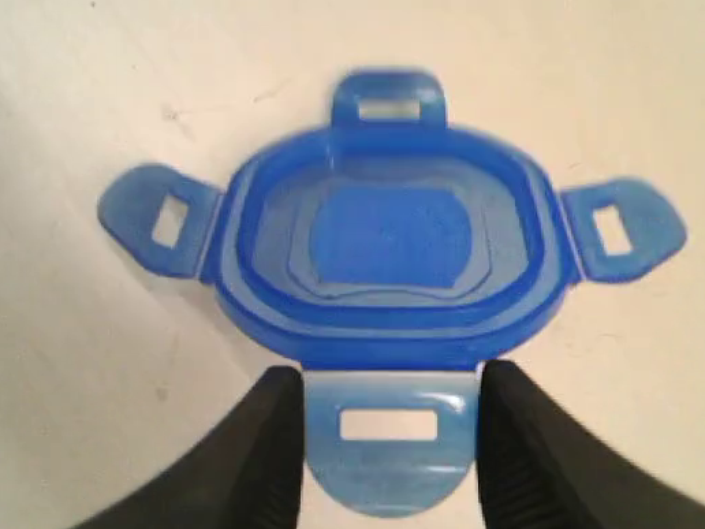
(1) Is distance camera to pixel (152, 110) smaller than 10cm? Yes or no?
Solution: No
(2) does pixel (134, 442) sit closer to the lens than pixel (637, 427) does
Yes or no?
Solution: Yes
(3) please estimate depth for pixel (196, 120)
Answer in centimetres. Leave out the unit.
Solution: 19.2
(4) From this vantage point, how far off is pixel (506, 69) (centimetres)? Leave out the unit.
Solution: 22.6
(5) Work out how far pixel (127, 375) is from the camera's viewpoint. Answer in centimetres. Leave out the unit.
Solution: 18.8
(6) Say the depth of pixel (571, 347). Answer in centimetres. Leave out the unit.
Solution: 23.9
